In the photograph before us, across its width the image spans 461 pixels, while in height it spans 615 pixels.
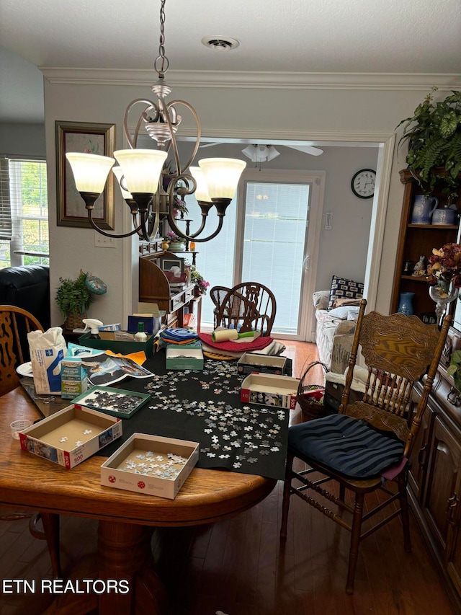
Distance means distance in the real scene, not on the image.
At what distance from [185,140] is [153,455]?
2.67m

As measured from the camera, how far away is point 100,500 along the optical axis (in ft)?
3.61

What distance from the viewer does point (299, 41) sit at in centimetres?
243

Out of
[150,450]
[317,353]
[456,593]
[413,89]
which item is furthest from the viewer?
[317,353]

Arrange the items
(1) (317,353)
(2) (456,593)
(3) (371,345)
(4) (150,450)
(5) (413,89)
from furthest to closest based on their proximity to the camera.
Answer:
(1) (317,353), (5) (413,89), (3) (371,345), (2) (456,593), (4) (150,450)

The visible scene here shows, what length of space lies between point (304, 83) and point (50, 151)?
1989mm

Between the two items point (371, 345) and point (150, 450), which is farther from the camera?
point (371, 345)

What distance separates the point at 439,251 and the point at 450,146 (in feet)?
2.94

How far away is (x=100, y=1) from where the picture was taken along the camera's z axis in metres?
2.09

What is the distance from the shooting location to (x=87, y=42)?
2.63 metres

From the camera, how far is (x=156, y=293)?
3.69 m

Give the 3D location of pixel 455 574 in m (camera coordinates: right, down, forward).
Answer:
(0.87, 1.04, 1.66)

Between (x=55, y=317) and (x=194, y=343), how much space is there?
1905mm

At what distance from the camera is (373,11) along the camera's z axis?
6.72 feet

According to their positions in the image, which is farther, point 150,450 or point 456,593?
point 456,593

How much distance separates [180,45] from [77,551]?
9.08 feet

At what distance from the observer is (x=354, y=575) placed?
174cm

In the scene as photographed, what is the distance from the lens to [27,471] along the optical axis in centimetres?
117

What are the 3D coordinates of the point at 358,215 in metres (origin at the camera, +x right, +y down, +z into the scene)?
(1.64, -1.17, 5.50)

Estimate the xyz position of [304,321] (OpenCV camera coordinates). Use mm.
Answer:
(1002, 195, 5805)

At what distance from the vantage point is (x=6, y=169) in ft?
19.8

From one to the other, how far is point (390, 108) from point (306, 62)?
692mm

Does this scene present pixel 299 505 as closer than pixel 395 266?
Yes
